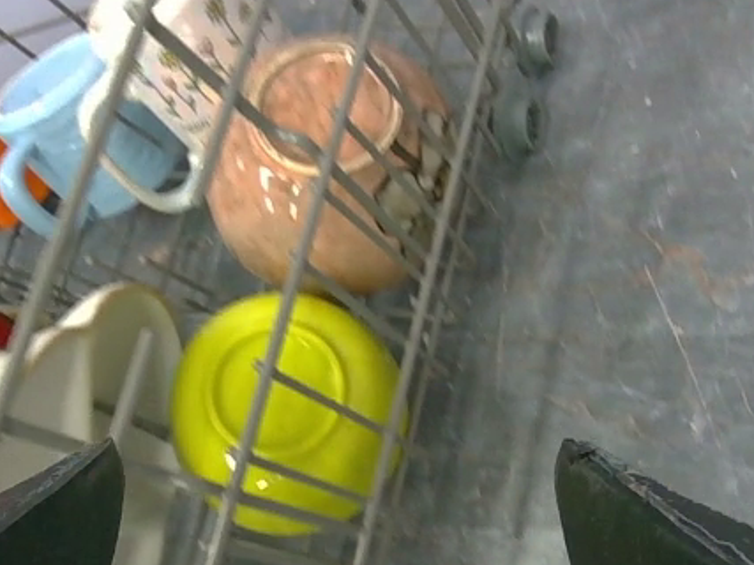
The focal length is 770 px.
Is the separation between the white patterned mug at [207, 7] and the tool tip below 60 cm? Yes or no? yes
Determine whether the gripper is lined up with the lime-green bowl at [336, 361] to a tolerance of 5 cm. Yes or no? no
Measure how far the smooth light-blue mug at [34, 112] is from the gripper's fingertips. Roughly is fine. From the end effector fingertips to the smooth light-blue mug at [34, 112] it is 40 cm.
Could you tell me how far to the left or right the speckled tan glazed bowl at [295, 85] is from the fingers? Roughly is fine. For the fingers to line up with the speckled tan glazed bowl at [295, 85], the hand should shift 2 cm left.
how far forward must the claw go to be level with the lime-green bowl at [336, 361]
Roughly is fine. Along the gripper's pointing direction, the lime-green bowl at [336, 361] lies ahead of the fingertips by 12 cm.
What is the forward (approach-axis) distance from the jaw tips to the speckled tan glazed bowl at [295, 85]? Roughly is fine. Along where the gripper points, the separation between its tips and the speckled tan glazed bowl at [295, 85] is 23 cm.
